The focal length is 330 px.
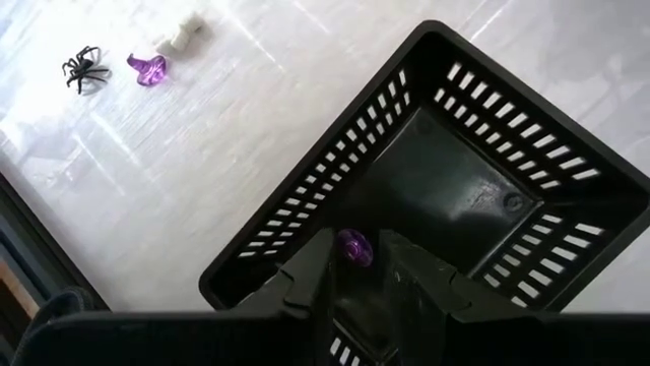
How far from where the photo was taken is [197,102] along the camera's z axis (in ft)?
0.69

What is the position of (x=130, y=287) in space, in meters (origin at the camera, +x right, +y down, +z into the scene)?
(-0.131, 0.067, 0.217)

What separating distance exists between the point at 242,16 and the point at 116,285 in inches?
7.69

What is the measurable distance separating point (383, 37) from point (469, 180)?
9.5 centimetres

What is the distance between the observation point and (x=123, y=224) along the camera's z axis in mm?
220

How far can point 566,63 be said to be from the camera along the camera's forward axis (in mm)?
172

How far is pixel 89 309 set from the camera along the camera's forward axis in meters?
0.19

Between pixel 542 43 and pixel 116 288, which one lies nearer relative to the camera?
pixel 542 43

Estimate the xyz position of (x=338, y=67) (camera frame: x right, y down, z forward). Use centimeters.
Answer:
(0.6, -7.0, 19.5)

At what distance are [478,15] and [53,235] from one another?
0.31 m

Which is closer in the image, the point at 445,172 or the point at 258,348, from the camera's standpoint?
the point at 258,348

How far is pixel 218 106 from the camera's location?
0.684ft

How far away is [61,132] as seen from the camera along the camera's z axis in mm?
232

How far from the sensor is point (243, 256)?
0.16 metres

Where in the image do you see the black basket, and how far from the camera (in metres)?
(447, 193), 0.178 metres

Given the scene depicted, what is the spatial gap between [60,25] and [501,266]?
32.7 centimetres

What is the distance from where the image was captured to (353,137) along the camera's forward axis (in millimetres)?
160

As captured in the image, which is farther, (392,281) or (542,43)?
(542,43)
